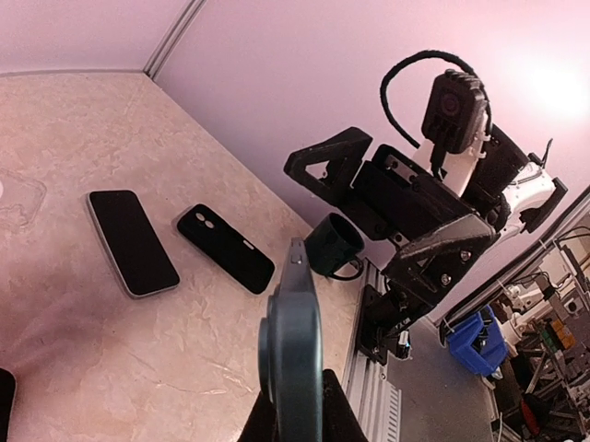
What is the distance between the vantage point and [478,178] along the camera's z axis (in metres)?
0.25

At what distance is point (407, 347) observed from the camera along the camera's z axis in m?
0.60

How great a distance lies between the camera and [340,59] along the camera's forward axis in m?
0.64

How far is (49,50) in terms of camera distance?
41.5cm

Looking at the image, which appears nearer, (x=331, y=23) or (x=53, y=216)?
(x=53, y=216)

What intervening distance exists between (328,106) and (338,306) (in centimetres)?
41.8

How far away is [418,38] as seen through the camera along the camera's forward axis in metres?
0.58

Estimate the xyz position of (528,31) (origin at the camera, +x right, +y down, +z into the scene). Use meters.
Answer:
(0.508, -0.414, 0.497)

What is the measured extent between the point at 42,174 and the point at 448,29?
2.484 ft

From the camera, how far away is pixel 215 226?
468 millimetres

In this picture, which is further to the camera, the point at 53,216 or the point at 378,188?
the point at 53,216

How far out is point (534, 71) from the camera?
52.5 centimetres

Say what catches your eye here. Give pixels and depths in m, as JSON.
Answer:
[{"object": "black cup", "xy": [334, 247], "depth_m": 0.549}, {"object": "black phone case", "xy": [226, 247], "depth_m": 0.451}]

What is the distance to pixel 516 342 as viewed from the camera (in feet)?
3.60

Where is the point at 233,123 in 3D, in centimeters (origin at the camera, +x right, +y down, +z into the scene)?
(-15.0, -23.4, 74.8)

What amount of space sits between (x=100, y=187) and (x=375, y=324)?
493 millimetres

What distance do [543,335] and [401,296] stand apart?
3818 millimetres
